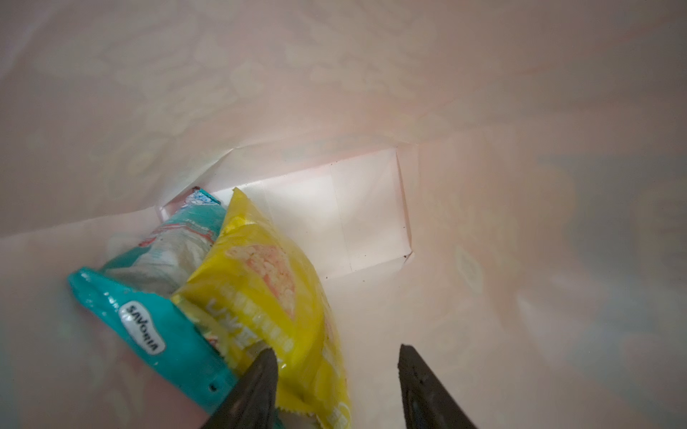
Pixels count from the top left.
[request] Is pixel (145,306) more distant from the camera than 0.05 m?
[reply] Yes
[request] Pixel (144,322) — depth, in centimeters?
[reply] 9.4 cm
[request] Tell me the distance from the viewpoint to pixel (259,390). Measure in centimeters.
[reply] 7.5 cm
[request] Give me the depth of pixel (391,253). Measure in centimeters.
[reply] 26.5 cm
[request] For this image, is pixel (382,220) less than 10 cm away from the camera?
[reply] No
